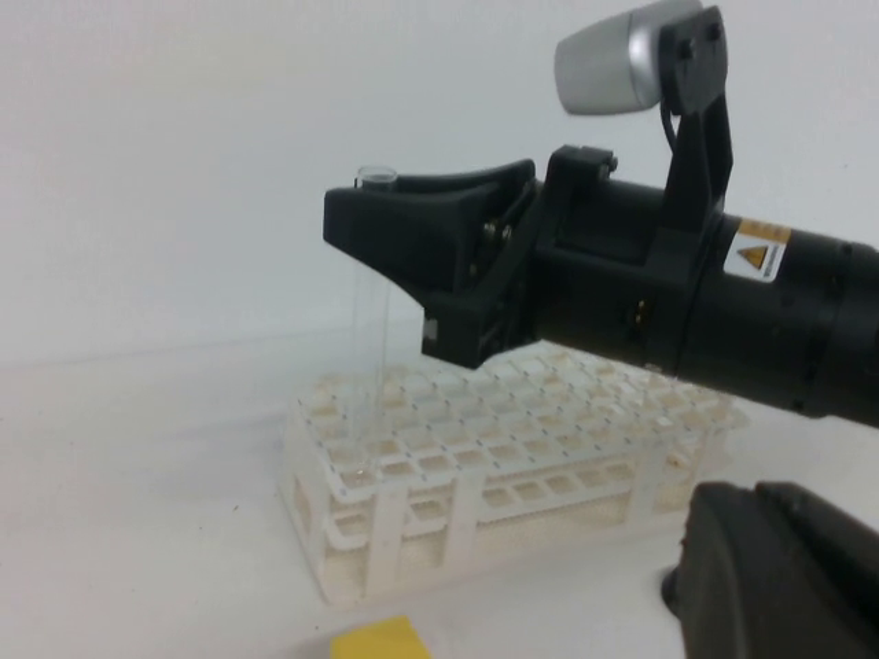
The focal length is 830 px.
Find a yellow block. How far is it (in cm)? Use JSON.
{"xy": [392, 639], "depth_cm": 37.1}
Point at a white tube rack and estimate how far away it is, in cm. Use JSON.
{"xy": [526, 486], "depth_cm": 43.9}
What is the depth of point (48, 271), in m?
0.550
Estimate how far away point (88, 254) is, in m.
0.555
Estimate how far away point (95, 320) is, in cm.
57.5
